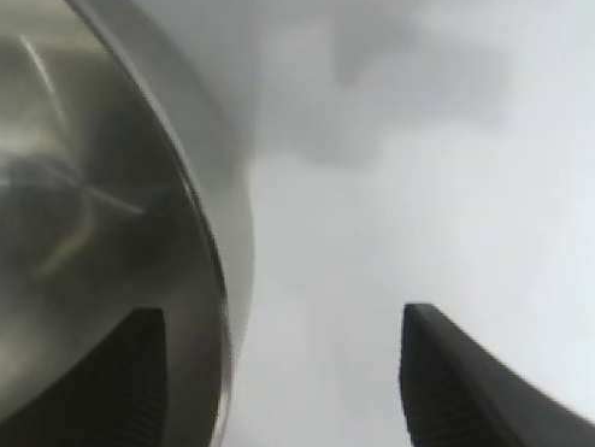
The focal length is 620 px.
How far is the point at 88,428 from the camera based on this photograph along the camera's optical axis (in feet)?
0.26

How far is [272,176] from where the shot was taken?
0.662 ft

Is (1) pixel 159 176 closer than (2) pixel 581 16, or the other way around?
(2) pixel 581 16

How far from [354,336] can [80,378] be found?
132 mm

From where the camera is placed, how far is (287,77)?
0.19m

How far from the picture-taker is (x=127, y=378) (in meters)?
0.09

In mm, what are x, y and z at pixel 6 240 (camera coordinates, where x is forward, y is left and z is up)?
(224, 106, -6)

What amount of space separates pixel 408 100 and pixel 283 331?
90mm

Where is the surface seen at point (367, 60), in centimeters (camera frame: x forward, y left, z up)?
(18.4, -2.1, 4.9)

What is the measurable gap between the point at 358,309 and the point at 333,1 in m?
0.10

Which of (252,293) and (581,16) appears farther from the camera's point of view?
(252,293)

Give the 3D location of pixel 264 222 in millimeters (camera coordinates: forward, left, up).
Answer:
(207, 11, 0)

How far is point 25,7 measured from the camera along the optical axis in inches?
7.38

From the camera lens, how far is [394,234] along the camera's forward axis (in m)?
0.20

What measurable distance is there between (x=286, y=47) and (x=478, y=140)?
2.53 inches

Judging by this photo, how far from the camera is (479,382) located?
3.55 inches

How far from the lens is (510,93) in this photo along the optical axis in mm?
178

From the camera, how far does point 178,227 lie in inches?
8.31

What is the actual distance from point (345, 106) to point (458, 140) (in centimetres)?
3.5
